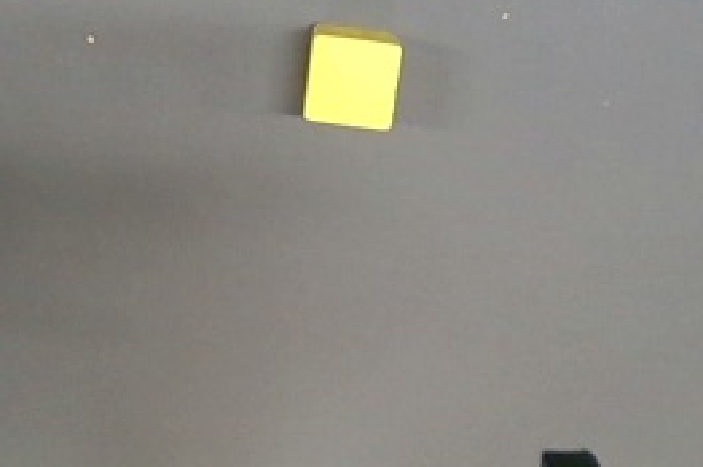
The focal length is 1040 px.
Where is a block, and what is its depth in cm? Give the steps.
Position in the image: (352, 81)
Edges: (346, 128), (358, 27)
Size in the image = √((358 - 346)² + (128 - 27)²) = 102 px
True size ≈ 5.6 cm
Distance from the camera = focal length × true size / size in the image = 1040 × 5.6 / 102 = 57.1 cm
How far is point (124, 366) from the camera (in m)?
0.661
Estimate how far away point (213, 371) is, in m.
0.660
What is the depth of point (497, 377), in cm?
65.7
